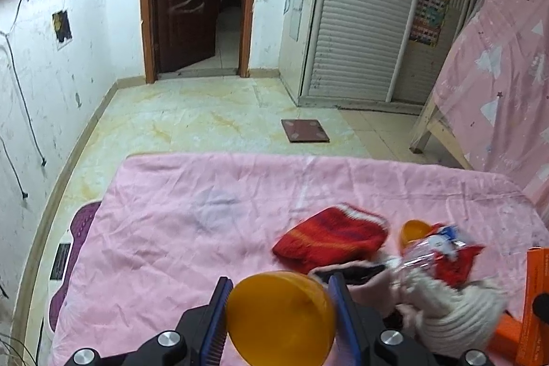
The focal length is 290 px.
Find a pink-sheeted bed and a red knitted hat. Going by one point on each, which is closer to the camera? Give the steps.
Pink-sheeted bed: at (193, 221), depth ≈ 24.0 cm
Red knitted hat: at (330, 237), depth ≈ 21.7 cm
Depths: 21.7 < 24.0
Answer: red knitted hat
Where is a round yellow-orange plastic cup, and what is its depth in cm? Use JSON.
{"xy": [280, 325], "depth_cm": 9.3}
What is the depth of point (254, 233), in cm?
24.1
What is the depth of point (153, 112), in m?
1.794
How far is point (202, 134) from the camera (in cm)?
164.8
